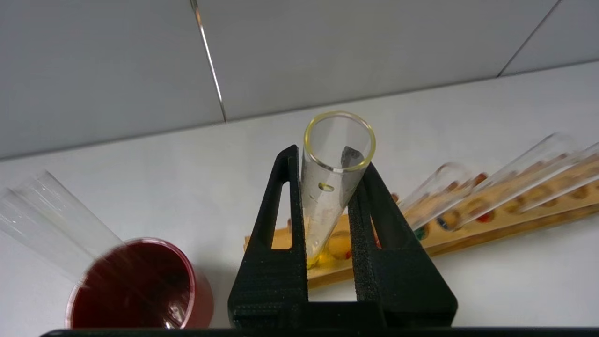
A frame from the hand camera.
(1) Is the spot at <56, 321> less than 5 in out from the lens? Yes or no?
Solution: no
(2) which is nearer, the spot at <115, 270> or the spot at <500, 24>
Solution: That would be the spot at <115, 270>.
(3) What distance is the spot at <194, 130> from the camera at?
Solution: I'd estimate 15.1 in.
(4) Please report the distance between the lens and the spot at <566, 257>.
Solution: 12.3 in or so.
(5) From this vantage point, how far off is the spot at <59, 129>?
Solution: Maybe 13.4 in.
